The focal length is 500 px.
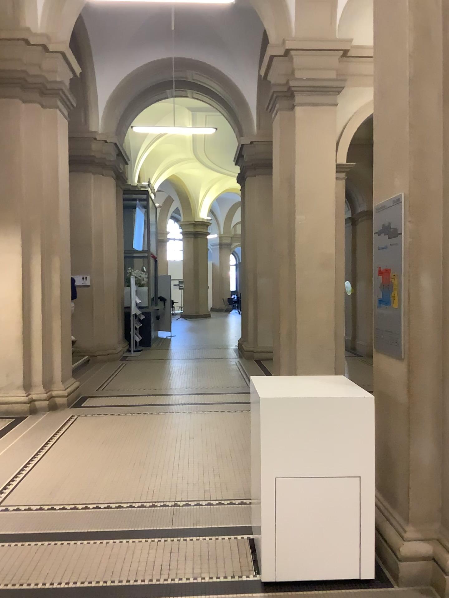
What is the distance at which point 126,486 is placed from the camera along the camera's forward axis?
3.89 meters

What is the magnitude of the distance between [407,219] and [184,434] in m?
3.24

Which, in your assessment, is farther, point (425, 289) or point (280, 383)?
point (280, 383)

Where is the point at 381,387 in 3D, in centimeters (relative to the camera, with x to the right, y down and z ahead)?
(97, 59, 306)

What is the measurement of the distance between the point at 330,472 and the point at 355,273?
4.37 feet

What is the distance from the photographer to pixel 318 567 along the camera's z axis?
2.61 metres

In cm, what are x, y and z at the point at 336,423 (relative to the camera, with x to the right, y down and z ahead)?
(59, 68, 259)

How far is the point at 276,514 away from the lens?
102 inches

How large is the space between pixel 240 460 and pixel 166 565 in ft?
5.38

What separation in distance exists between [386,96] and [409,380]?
166cm

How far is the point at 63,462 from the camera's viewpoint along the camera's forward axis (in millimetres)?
4324

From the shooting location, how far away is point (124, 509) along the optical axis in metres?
3.50

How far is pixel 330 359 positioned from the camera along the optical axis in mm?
3189

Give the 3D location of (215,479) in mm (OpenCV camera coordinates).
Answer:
(-67, 1496, 3990)

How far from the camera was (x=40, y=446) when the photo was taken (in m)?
4.68

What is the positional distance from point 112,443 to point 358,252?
2.98 meters

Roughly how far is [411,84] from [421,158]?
1.44ft

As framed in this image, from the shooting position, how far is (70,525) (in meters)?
3.26

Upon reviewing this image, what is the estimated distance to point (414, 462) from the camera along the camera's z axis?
2670 mm
